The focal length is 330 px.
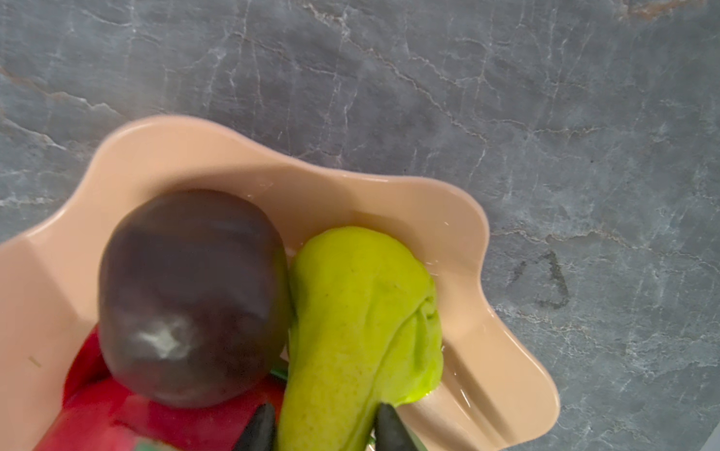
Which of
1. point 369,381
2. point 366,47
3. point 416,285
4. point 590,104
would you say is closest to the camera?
point 369,381

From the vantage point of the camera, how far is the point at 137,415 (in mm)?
91

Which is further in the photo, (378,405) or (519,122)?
(519,122)

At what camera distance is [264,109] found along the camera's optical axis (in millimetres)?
153

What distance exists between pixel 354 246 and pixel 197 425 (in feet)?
0.226

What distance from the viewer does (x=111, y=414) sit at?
9.2 cm

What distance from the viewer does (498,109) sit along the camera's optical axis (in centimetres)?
18.7

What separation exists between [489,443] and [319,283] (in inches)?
4.94

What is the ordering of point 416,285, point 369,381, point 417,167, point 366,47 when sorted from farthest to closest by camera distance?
1. point 417,167
2. point 366,47
3. point 416,285
4. point 369,381

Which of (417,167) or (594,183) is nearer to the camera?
(417,167)

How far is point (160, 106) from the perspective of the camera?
0.460ft

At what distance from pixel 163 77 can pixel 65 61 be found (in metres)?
0.039

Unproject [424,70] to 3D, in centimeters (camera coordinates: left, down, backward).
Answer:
(-3.1, -7.2, -17.1)

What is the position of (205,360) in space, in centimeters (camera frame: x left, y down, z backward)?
(4.0, 3.2, -7.9)

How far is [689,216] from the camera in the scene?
0.244m

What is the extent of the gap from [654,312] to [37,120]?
383mm

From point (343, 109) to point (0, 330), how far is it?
0.519ft

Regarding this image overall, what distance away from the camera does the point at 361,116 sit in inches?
6.57

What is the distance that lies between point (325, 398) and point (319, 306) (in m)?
0.023

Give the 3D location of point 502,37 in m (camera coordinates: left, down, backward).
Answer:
(-0.071, -0.089, -0.179)

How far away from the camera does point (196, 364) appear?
0.078 metres

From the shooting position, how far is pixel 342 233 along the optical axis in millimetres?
107

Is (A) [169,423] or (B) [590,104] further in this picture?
(B) [590,104]
